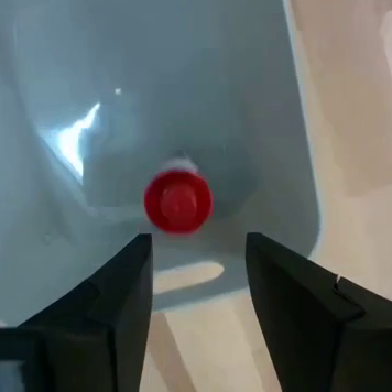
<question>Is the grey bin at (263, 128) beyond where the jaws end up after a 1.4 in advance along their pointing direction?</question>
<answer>Yes.</answer>
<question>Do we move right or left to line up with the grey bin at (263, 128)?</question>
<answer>The side of the gripper that the grey bin at (263, 128) is on is the right.</answer>
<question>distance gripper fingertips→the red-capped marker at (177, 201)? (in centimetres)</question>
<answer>Straight-line range from the fingertips to the red-capped marker at (177, 201): 2.7 cm.</answer>
